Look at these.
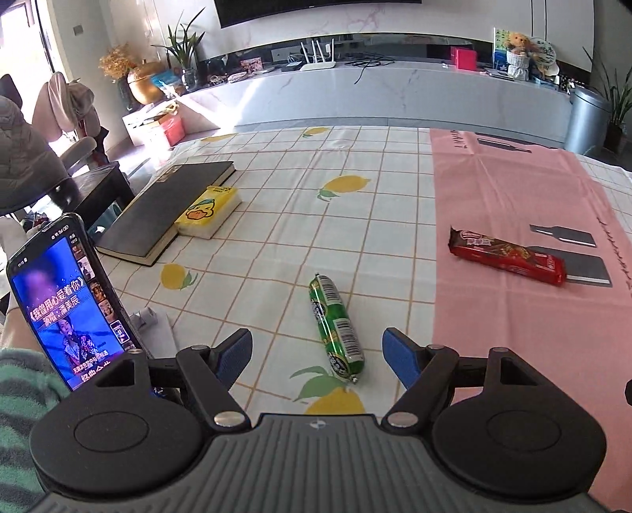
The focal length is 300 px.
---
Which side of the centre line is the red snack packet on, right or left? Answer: right
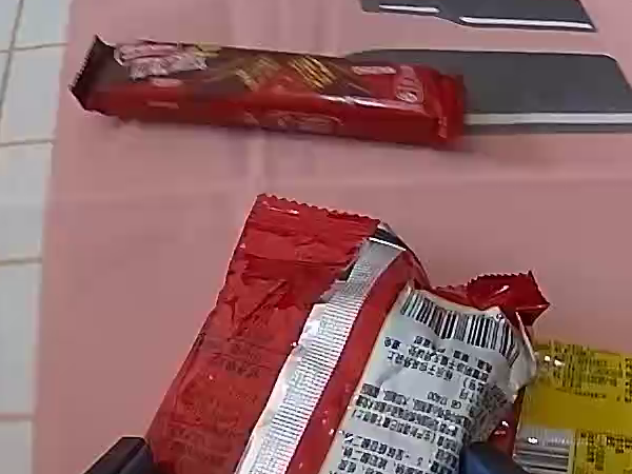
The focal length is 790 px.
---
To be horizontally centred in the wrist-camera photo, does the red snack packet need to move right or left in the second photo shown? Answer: right
